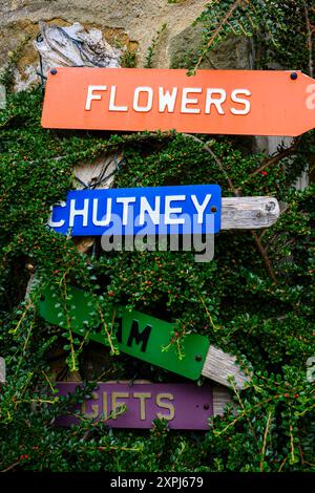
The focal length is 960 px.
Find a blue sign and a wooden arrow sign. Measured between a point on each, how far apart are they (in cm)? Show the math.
Blue sign: pixel (139, 212), depth ≈ 173.7 cm
Wooden arrow sign: pixel (145, 339), depth ≈ 171.7 cm
Difference across the image ≈ 22.9 cm
Depth difference = 173.7 − 171.7 = 2.0 cm
Distance = √(difference across the image² + depth difference²) = √(22.9² + 2.0²) = 23.0 cm
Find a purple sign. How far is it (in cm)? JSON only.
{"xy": [144, 405], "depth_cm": 173.2}
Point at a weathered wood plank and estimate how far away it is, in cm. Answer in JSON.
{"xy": [249, 212], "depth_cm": 167.3}
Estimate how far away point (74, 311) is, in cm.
173.3
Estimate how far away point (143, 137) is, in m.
1.805
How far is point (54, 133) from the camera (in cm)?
186.8
